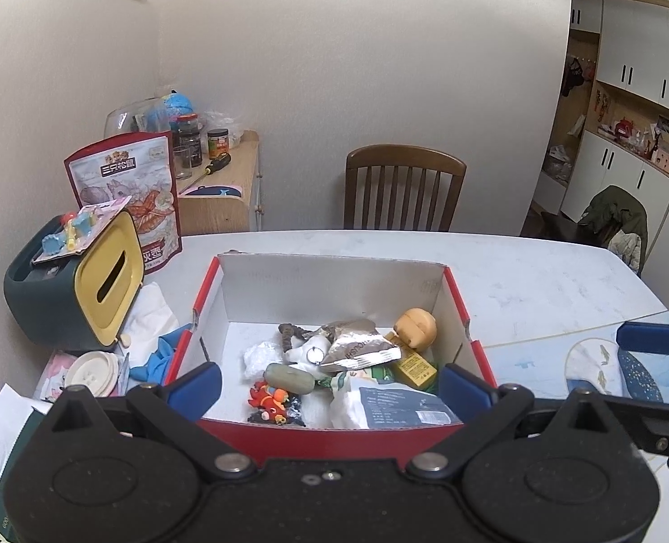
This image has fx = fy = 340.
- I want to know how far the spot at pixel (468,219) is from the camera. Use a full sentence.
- From where the picture was taken, the spot at pixel (468,219) is about 132.4 cm away.
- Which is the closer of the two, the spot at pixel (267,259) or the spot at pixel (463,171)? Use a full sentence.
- Looking at the spot at pixel (267,259) and the spot at pixel (463,171), what sits nearer the lens is the spot at pixel (267,259).
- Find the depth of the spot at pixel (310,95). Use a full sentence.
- The spot at pixel (310,95) appears at a camera distance of 95.7 cm.
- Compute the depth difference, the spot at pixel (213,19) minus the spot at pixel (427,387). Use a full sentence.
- Relative to the spot at pixel (427,387), the spot at pixel (213,19) is further back by 42.9 cm.
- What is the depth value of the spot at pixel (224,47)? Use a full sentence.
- The estimated depth of the spot at pixel (224,47) from the camera is 81.5 cm.
